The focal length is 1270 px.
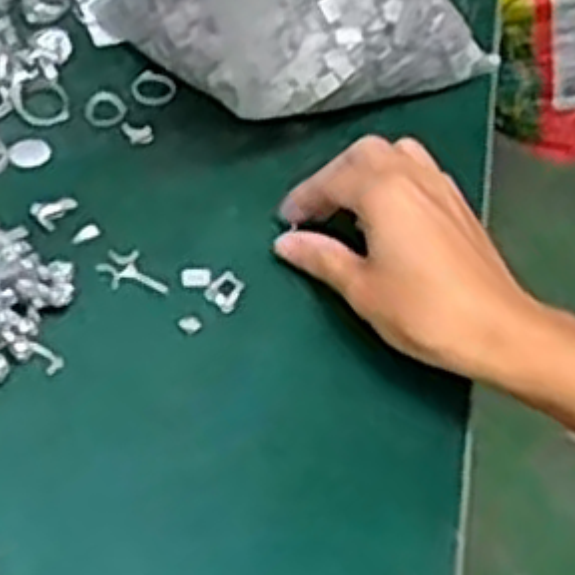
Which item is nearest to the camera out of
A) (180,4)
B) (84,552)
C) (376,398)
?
(84,552)

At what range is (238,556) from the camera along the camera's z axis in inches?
18.87

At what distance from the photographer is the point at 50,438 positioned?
497mm

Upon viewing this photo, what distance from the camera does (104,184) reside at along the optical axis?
22.89 inches

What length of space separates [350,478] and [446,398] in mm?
51

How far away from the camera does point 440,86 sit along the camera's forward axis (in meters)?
0.637

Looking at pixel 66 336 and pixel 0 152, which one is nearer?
pixel 66 336

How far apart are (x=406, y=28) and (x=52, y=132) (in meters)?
0.175

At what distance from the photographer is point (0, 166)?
1.917 ft

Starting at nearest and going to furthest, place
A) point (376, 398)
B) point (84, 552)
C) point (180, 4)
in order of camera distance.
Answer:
point (84, 552) → point (376, 398) → point (180, 4)

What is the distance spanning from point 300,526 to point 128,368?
0.314 feet

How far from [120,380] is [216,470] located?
2.17 inches

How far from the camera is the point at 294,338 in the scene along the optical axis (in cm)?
53.8

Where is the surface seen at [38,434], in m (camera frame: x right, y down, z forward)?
(-0.097, 0.057, 0.498)

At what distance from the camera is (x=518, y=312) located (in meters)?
0.486

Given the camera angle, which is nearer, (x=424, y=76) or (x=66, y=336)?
(x=66, y=336)

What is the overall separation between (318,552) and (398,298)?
0.100 m

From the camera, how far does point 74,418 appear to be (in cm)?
50.4

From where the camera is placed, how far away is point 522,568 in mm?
1243

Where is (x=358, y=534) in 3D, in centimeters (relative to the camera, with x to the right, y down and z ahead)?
(2.6, 9.2, 48.7)

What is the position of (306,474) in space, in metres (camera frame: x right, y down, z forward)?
(0.007, 0.072, 0.502)

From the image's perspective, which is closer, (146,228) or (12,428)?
(12,428)
